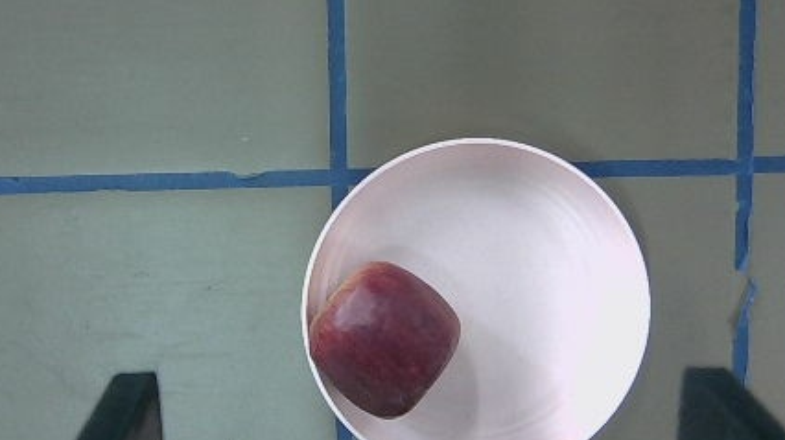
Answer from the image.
Question: Horizontal alignment with the bowl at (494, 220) requires moving which way, left or right?
Answer: My answer: right.

Question: From fingertips to the apple, what's the distance?
Answer: The gap is 27.8 centimetres.

Question: How far ahead of the fingertips, along the gripper's axis, is the bowl?
Answer: Something like 34.3 centimetres.

